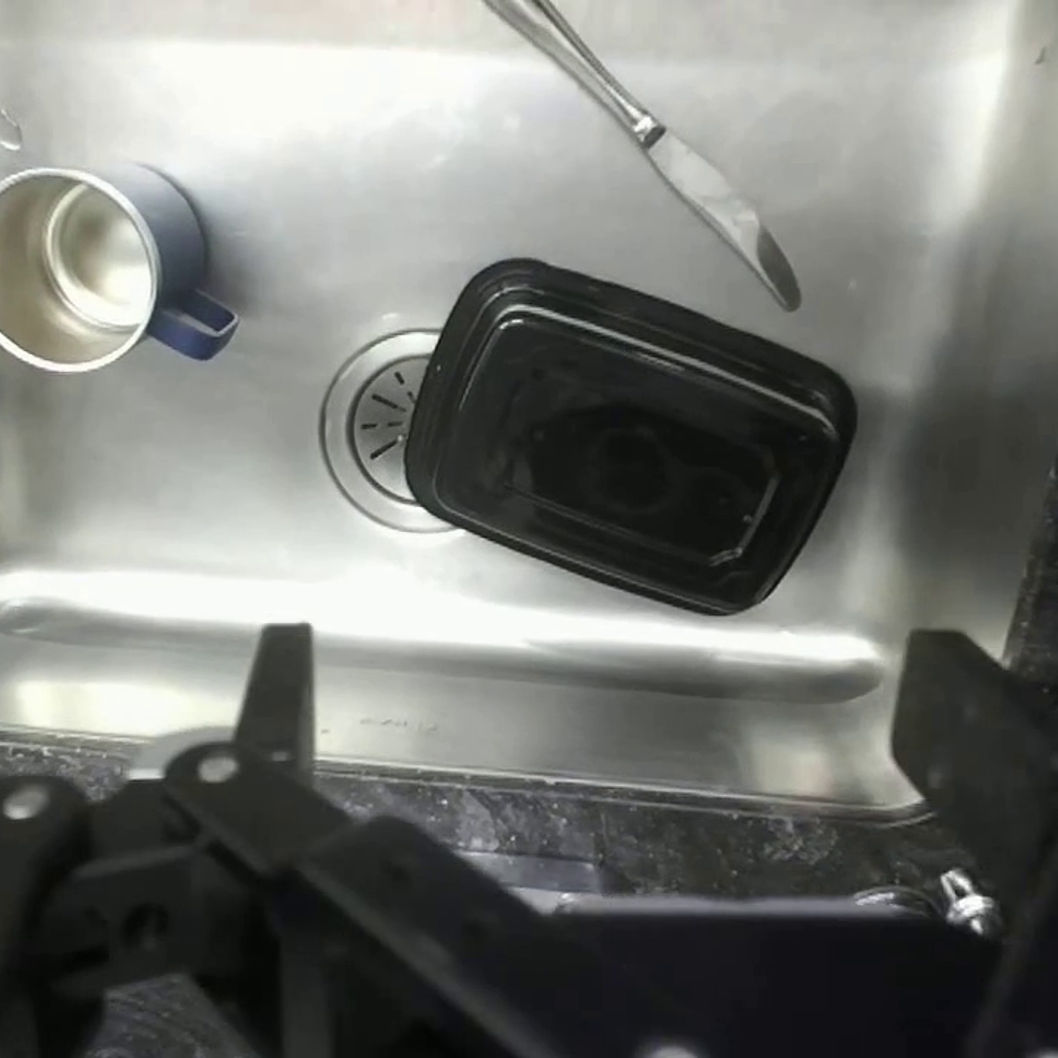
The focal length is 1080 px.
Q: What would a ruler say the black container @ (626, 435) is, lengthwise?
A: 0.21 m
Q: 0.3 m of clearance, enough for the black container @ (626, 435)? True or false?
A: True
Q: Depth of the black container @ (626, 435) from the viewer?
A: 0.54 m
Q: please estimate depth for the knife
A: 0.53 m
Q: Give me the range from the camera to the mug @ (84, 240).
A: 0.53 m
